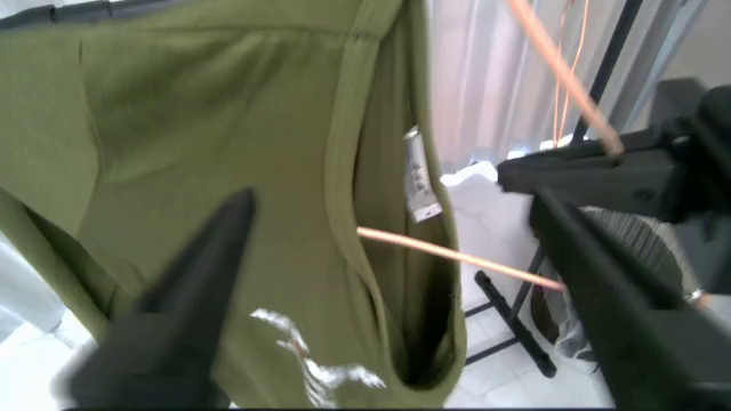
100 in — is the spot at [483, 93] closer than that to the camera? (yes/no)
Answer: yes
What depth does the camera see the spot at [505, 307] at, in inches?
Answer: Somewhere near 50.5 in.
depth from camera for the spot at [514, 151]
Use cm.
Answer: Approximately 173.7 cm.
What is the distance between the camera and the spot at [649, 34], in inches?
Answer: 51.0 in, roughly.
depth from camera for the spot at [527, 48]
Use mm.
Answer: 1360 mm.
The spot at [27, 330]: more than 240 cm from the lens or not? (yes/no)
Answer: no
